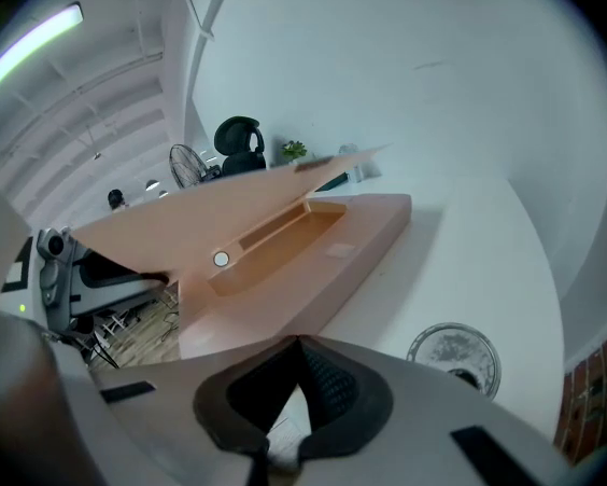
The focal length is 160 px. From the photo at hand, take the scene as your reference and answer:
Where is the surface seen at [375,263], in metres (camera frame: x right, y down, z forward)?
(0.077, 0.021, 0.165)

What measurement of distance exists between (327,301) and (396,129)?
0.531m

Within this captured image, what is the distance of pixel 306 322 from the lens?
123mm

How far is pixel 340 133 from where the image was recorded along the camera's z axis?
531 mm

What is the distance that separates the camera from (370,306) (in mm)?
132

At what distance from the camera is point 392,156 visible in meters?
0.449

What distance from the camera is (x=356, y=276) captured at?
0.480 ft

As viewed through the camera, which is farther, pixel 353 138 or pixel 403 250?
pixel 353 138

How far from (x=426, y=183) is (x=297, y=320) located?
44.5cm

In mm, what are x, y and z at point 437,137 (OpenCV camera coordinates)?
(357, -287, 322)

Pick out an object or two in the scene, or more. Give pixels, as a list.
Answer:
- round metal disc (453,357)

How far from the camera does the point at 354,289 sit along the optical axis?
148 mm

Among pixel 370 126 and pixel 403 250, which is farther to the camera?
pixel 370 126

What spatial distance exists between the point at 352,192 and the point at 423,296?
39.4 cm

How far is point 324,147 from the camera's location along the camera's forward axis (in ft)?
2.024

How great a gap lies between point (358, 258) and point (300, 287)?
59mm

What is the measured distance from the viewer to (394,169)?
46.8cm

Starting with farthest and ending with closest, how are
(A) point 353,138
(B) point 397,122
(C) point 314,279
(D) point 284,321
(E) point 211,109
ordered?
(E) point 211,109 > (A) point 353,138 > (B) point 397,122 > (C) point 314,279 > (D) point 284,321
